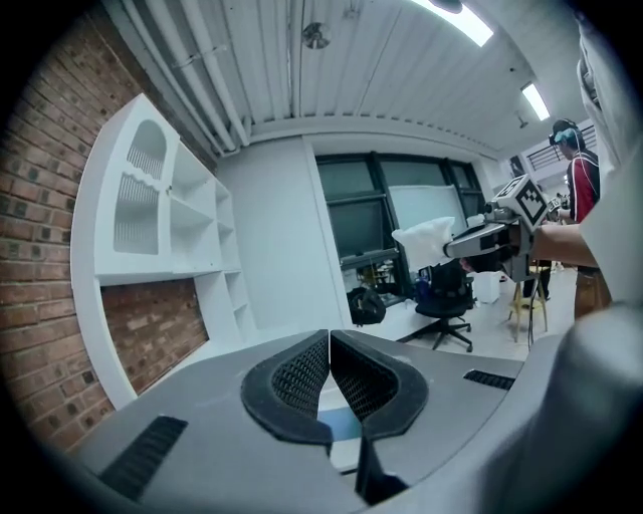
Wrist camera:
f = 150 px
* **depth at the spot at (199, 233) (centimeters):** 79.3
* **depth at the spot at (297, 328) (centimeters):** 101.7
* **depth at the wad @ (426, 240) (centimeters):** 21.6
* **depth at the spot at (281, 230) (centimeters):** 146.3
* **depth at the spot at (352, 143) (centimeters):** 176.3
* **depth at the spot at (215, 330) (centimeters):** 79.0
